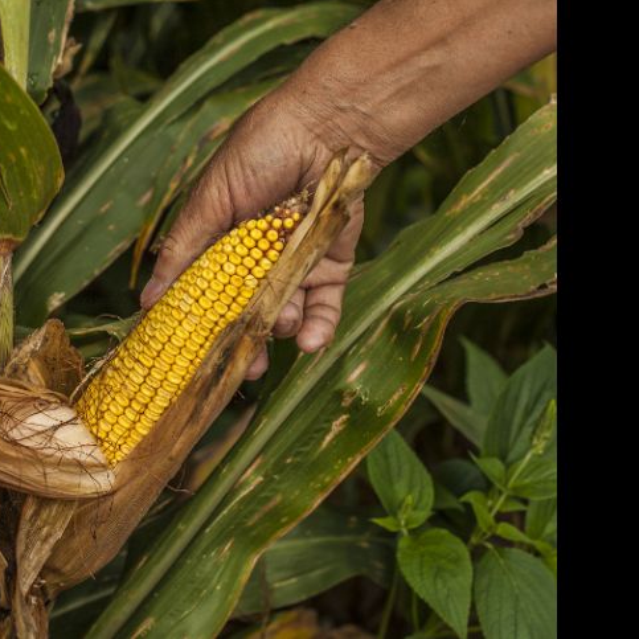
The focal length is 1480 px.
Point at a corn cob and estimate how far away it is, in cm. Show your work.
Pixel: (180, 334)
Edge pixels: (95, 437), (297, 196)
Size in the image = √((297 - 95)² + (437 - 196)²) = 314 px
Actual size ≈ 15.0 cm
Depth = focal length × actual size / size in the image = 1480 × 15.0 / 314 = 70.7 cm
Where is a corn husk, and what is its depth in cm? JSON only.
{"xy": [62, 445], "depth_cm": 70.3}
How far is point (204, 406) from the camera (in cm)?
71.2
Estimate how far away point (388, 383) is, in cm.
78.8
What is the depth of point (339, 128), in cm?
79.4
